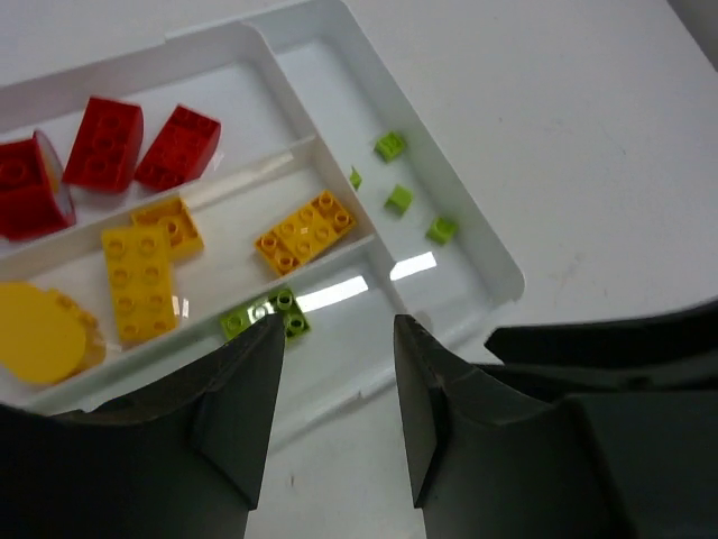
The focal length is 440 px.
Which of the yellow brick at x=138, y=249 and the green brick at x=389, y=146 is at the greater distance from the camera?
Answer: The green brick is further.
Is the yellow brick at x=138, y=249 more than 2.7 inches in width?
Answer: nope
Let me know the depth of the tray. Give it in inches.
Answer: Approximately 13 inches.
